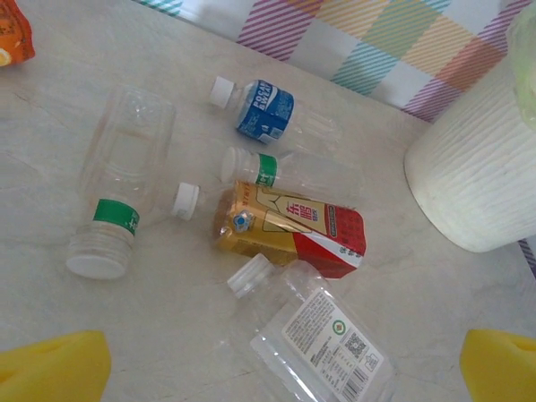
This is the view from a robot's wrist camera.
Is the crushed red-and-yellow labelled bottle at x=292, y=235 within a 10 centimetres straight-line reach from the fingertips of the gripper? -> No
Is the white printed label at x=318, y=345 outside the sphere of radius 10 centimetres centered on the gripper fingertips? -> Yes
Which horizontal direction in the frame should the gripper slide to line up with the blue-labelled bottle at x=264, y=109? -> Left
